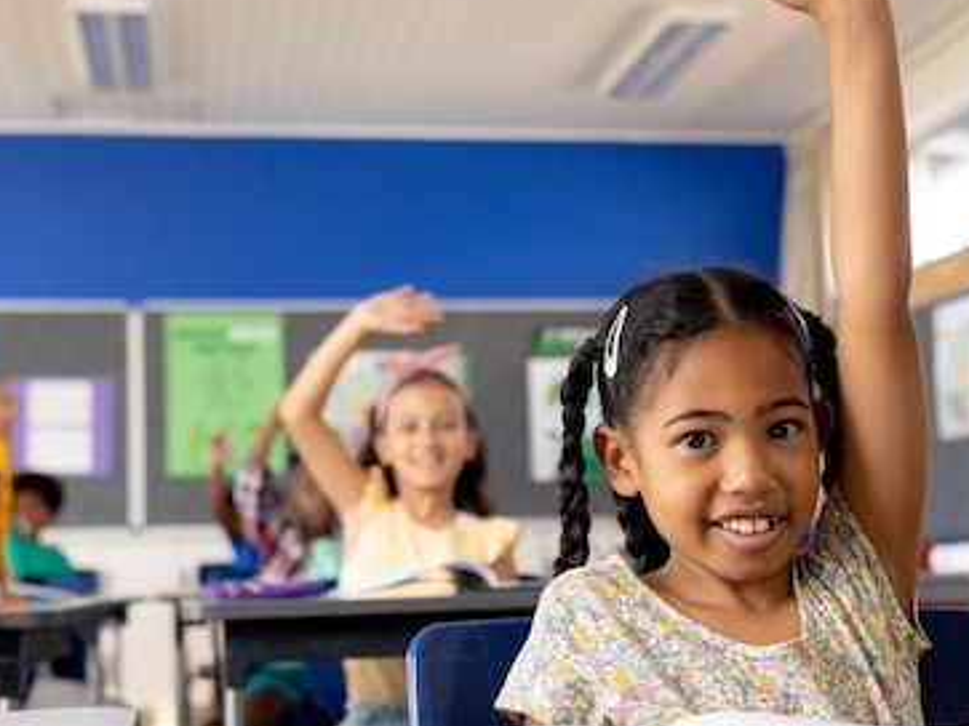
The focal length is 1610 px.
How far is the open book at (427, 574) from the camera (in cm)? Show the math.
Edges: (339, 589), (512, 578)
Physical size ~ 25.7 cm
Size in the image = sqrt((512 - 339)**2 + (589 - 578)**2) = 173 px
Depth = focal length * physical size / size in the image = 1610 * 25.7 / 173 = 239.2 cm
